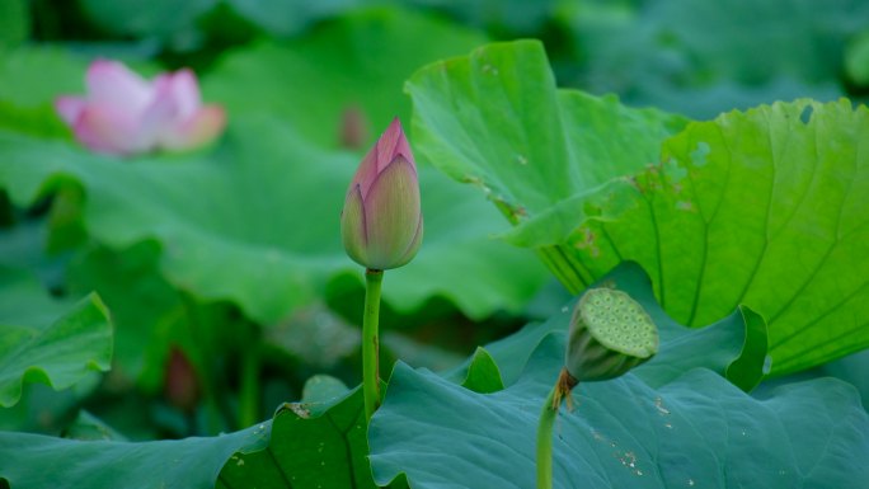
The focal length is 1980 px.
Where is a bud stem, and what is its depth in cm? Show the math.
Position in the image: (371, 342)
Edges: (369, 421), (371, 269)
Size in pixels = sqrt((371 - 369)**2 + (421 - 269)**2) = 152 px
Real size ~ 13.2 cm
Depth = focal length * real size / size in pixels = 1980 * 13.2 / 152 = 171.9 cm
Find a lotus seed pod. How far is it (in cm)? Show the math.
Position in the image: (609, 335)
Edges: (573, 376), (638, 302)
Size in pixels = sqrt((638 - 573)**2 + (376 - 302)**2) = 98 px
Real size ~ 7.3 cm
Depth = focal length * real size / size in pixels = 1980 * 7.3 / 98 = 147.5 cm
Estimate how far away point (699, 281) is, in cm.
210.9
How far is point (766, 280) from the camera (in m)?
2.074
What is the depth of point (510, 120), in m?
2.203
